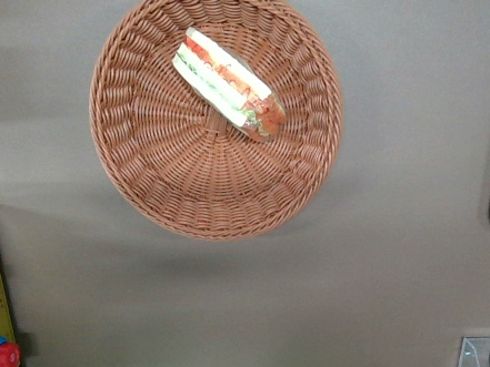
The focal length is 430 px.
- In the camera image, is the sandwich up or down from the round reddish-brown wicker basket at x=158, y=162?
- Up
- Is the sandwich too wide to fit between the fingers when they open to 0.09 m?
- No
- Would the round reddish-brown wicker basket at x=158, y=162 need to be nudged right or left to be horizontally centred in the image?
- Right
